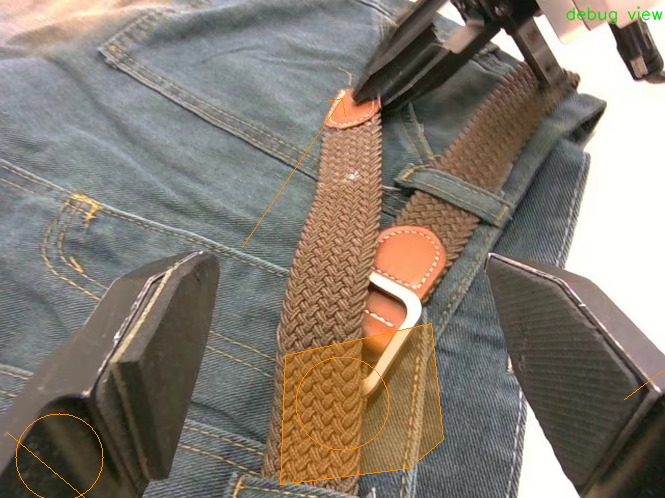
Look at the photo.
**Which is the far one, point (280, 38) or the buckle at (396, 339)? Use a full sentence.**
As for point (280, 38) and the buckle at (396, 339), the farther away is point (280, 38).

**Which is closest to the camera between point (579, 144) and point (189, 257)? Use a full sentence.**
In the depth comparison of point (579, 144) and point (189, 257), the closer one is point (189, 257).

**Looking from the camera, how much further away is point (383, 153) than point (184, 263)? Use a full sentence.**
Compared with point (184, 263), point (383, 153) is farther from the lens by 13 centimeters.

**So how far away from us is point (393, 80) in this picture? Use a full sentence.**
From where the picture was taken, point (393, 80) is about 22 centimeters away.

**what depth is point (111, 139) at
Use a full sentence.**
The photo places point (111, 139) at a depth of 20 centimeters.

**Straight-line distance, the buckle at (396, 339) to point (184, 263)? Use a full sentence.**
Measured point to point, the buckle at (396, 339) and point (184, 263) are 9 centimeters apart.

